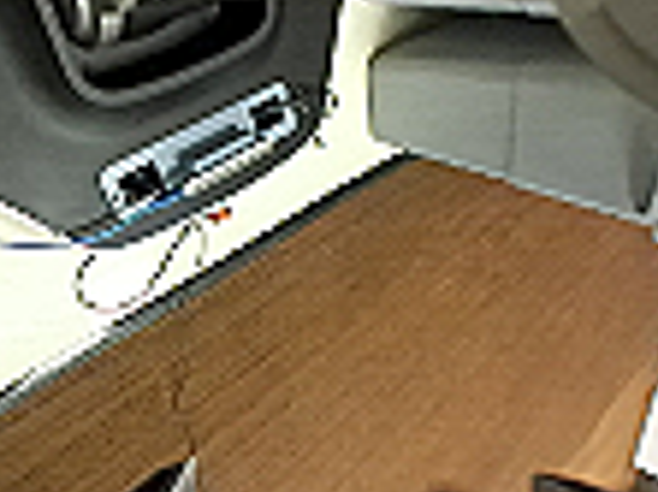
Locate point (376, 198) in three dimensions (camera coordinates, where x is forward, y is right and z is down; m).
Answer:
(1.289, 0.108, -0.111)

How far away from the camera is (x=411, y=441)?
1842 mm

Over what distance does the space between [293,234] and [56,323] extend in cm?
50.0

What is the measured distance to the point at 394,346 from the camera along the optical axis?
5.113 ft

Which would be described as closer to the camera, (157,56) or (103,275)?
(157,56)

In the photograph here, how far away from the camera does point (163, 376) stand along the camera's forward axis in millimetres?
995

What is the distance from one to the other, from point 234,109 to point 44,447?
696 millimetres

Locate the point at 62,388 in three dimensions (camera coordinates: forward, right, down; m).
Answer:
(0.855, -0.448, 0.240)

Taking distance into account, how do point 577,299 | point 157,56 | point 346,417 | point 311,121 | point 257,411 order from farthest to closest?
point 577,299 → point 346,417 → point 257,411 → point 311,121 → point 157,56

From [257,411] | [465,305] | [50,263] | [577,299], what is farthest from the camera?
[577,299]

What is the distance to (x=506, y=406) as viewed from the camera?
93.02 inches

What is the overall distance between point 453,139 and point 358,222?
31.4cm

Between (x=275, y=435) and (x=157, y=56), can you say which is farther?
(x=275, y=435)

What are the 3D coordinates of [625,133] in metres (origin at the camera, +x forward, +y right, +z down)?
(0.806, 0.409, -0.157)

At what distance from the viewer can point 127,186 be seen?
47.4cm

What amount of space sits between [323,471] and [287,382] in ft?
1.305

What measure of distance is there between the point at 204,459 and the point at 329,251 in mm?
533

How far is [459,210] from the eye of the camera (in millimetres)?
1577

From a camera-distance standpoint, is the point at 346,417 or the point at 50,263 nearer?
the point at 50,263

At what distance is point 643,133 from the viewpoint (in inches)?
31.03

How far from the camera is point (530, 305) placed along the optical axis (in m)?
2.182

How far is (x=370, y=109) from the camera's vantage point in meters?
1.183

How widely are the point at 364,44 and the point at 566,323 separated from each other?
1.906m
